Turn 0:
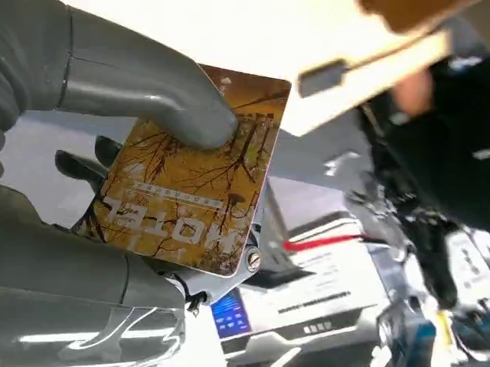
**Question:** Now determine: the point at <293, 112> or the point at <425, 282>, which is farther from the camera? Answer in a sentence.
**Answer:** Of the point at <293, 112> and the point at <425, 282>, the one farther from the camera is the point at <425, 282>.

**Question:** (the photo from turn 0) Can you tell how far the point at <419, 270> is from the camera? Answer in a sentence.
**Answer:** The z-distance from the camera to the point at <419, 270> is 1.76 m.

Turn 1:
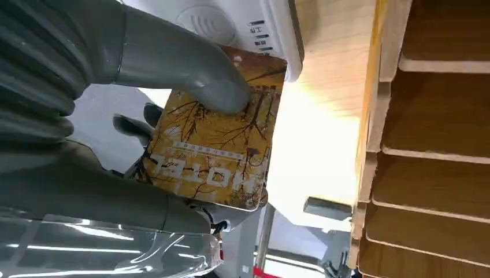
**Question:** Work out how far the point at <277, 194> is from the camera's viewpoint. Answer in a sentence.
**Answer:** Relative to the camera, the point at <277, 194> sits at a depth of 0.45 m.

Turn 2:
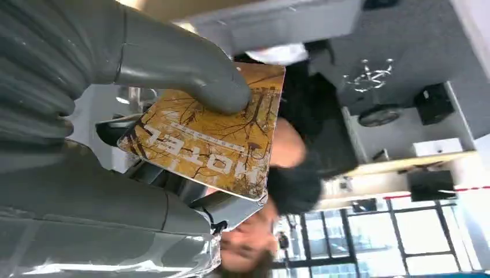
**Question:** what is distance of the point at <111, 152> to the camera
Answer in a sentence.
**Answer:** The distance between the lens and the point at <111, 152> is 1.37 m.

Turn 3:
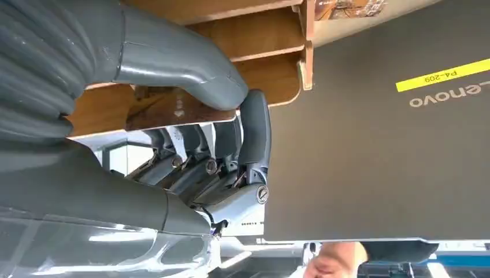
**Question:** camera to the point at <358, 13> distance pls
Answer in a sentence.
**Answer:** The depth of the point at <358, 13> is 0.27 m.

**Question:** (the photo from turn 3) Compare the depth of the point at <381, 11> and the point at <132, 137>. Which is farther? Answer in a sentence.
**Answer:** Given the point at <381, 11> and the point at <132, 137>, the farther one from the lens is the point at <132, 137>.

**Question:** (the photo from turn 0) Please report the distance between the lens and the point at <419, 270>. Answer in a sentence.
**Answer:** The distance between the lens and the point at <419, 270> is 1.76 m.

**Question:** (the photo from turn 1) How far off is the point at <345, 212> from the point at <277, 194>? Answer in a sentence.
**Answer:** Measured in 3D, the distance from the point at <277, 194> to the point at <345, 212> is 0.12 m.

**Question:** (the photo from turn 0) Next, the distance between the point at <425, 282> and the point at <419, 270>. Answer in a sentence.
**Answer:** A straight line from the point at <425, 282> to the point at <419, 270> would be 0.07 m long.

